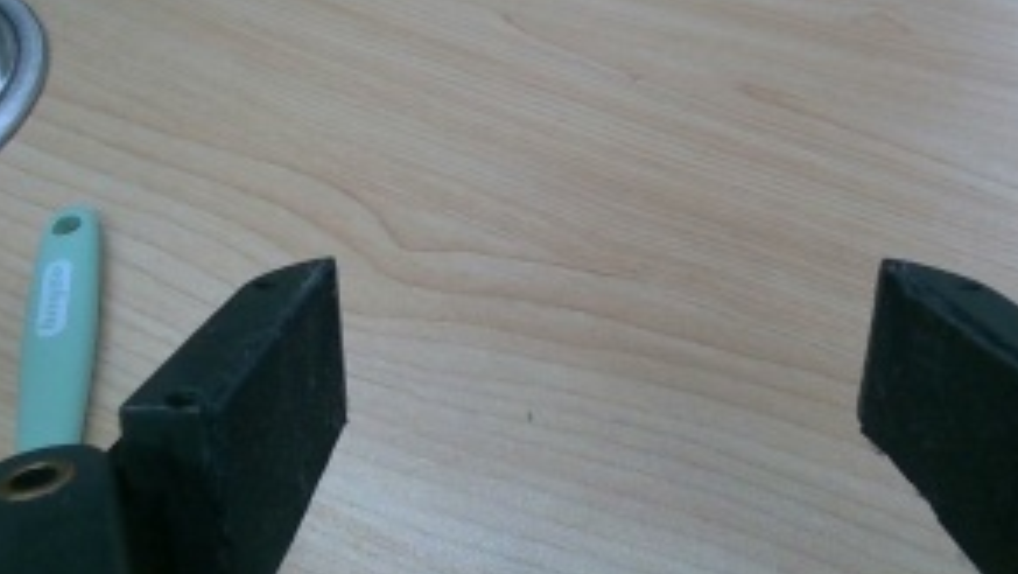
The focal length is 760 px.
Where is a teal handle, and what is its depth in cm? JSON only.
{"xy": [57, 351], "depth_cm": 18.6}
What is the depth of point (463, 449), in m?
0.179
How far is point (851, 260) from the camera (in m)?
0.213
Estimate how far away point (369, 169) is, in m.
0.233
